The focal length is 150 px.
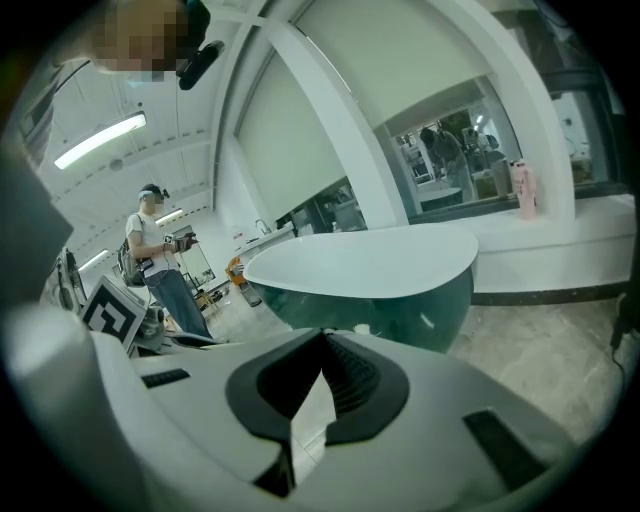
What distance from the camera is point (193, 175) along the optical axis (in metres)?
2.758

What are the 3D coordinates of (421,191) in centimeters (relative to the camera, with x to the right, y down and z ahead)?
(72.0, -45.8, 91.7)

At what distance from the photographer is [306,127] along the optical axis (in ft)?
3.386

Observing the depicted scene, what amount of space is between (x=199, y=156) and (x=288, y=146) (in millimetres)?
2597

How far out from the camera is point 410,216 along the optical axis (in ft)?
3.406

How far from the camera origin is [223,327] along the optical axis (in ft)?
5.863

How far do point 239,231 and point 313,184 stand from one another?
2.325 m

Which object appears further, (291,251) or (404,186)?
(291,251)

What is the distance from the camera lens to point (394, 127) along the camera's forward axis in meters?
0.743

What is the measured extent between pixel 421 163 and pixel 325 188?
772 millimetres

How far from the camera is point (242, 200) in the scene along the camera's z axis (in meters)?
2.315

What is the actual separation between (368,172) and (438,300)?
74.4 cm

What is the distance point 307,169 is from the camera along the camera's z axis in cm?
126.6

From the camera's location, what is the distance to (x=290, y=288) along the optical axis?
1.813 ft

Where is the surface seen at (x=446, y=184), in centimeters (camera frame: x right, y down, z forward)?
(83.1, -46.9, 77.3)

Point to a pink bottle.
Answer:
(522, 190)

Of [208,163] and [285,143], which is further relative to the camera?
[208,163]

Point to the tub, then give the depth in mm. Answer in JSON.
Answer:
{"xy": [370, 265], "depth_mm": 927}

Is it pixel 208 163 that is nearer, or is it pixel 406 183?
pixel 406 183
